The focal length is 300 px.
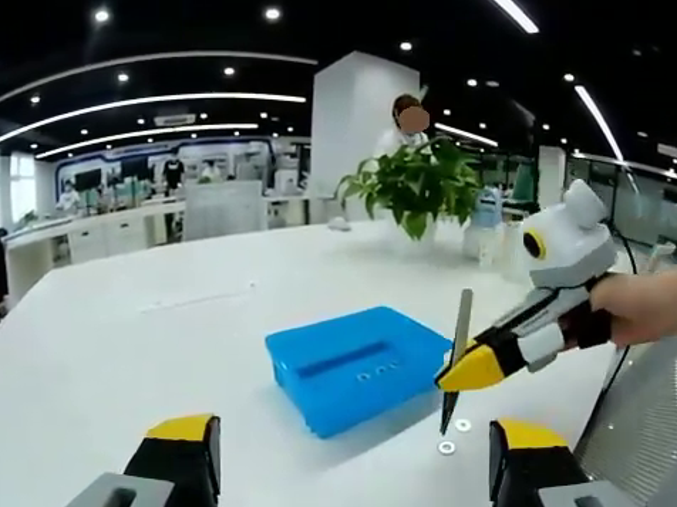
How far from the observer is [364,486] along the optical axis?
0.18 m

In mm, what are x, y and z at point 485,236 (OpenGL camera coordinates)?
(403, 52, -756)

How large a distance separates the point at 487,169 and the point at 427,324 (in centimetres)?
462.6

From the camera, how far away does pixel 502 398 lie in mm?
267

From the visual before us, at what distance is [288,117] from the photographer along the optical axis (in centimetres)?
497.6

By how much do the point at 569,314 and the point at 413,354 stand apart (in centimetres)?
20.7

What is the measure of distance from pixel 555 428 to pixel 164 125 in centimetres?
587.0

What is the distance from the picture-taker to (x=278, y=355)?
10.81 inches

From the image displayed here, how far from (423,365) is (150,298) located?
1.744 feet

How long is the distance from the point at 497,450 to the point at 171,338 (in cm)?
44.0

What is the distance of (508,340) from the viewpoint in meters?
0.18

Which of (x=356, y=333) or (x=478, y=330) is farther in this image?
(x=478, y=330)

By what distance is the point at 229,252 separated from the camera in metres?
0.86

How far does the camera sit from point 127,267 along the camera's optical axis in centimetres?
72.0

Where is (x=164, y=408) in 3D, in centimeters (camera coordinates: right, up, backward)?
(-18.9, -15.9, -24.9)

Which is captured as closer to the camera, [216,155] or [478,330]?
[478,330]

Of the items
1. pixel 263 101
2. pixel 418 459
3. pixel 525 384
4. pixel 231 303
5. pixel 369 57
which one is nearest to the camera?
pixel 418 459

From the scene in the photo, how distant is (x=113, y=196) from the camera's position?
405.5cm

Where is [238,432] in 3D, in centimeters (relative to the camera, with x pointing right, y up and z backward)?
(-9.6, -16.4, -23.2)

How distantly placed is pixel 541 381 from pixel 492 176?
470.9cm

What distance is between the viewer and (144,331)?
15.58 inches

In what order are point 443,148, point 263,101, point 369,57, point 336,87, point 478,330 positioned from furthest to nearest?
point 263,101
point 336,87
point 369,57
point 443,148
point 478,330

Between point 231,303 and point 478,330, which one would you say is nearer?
point 478,330
